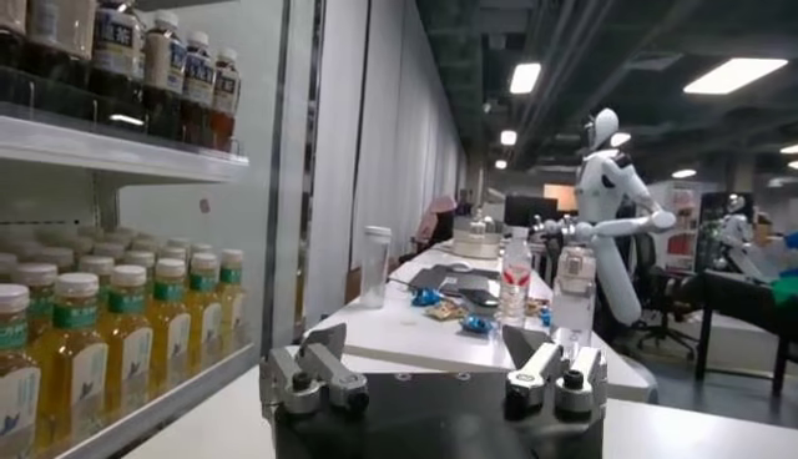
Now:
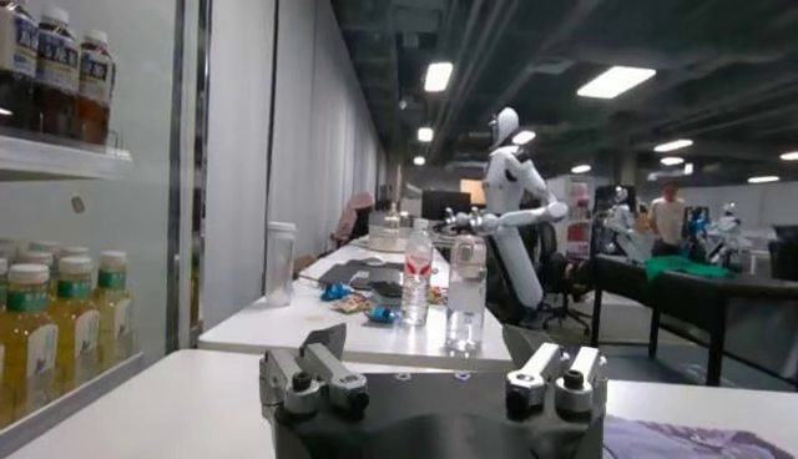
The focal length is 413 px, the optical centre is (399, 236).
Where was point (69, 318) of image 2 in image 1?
[198, 309]
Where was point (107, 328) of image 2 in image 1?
[226, 320]
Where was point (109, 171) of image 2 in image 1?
[231, 176]
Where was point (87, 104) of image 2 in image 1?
[218, 115]
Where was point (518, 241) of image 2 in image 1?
[614, 252]
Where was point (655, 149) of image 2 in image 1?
[781, 151]
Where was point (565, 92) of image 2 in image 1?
[669, 90]
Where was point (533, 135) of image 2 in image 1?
[627, 137]
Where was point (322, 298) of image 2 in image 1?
[414, 303]
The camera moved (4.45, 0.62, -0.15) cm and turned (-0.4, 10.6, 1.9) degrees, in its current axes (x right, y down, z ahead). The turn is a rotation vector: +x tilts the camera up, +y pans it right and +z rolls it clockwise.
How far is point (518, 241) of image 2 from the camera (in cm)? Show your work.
Match in image 1: (614, 252)
Lens distortion: small
Corrected for the turn = (614, 252) rotated by (0.4, -10.6, -1.9) degrees = (525, 243)
Shift in x = 525 - 518 = 7 px, too small to triangulate
Depth ≈ 236.0 cm
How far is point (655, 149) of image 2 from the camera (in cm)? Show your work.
Match in image 1: (781, 151)
Lens distortion: small
Corrected for the turn = (781, 151) rotated by (0.4, -10.6, -1.9) degrees = (657, 150)
Shift in x = 657 - 655 = 2 px, too small to triangulate
Depth ≈ 723.6 cm
